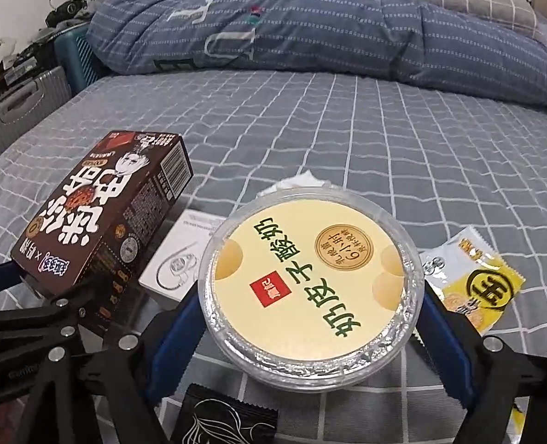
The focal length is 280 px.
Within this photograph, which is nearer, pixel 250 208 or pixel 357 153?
pixel 250 208

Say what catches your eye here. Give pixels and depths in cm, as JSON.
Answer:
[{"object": "round yogurt cup", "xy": [311, 279], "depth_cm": 10.1}, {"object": "black sachet", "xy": [219, 441], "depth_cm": 12.3}, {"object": "yellow-white wrapper", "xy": [473, 275], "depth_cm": 17.4}, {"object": "grey checked sheet", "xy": [399, 132], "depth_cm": 37.5}]

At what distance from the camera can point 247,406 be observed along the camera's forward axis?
0.453 ft

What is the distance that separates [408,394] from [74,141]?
63.0 cm

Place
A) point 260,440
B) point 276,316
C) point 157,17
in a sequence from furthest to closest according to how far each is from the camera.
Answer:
point 157,17
point 260,440
point 276,316

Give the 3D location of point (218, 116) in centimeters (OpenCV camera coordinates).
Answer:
(-9.5, -17.3, 44.5)

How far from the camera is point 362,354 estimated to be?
8.2 cm

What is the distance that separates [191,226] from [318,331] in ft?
0.449

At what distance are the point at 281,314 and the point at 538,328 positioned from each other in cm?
21.0

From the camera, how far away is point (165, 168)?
0.196m

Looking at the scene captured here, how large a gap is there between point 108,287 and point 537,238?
37.5 cm

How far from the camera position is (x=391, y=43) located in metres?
0.494

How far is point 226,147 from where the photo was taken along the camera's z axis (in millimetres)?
361

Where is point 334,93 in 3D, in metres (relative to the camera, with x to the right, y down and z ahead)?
(0.114, -0.251, 0.504)

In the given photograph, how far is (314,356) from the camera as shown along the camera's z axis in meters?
0.084

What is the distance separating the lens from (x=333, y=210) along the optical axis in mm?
121

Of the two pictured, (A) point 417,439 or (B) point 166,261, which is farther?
(B) point 166,261

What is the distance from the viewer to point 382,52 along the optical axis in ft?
1.690
